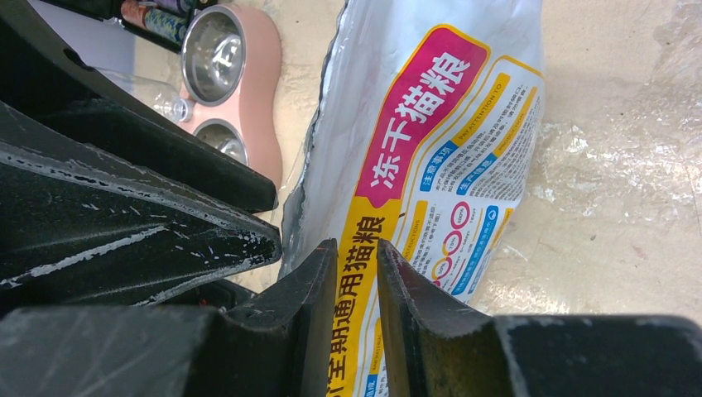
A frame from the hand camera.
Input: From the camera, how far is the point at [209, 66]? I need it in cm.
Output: About 52.9 cm.
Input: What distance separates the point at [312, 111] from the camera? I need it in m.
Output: About 0.482 m.
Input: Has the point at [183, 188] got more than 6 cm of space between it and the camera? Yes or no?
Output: Yes.
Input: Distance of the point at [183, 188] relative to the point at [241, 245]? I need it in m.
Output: About 0.025 m.
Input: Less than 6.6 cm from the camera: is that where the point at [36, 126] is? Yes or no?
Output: No.
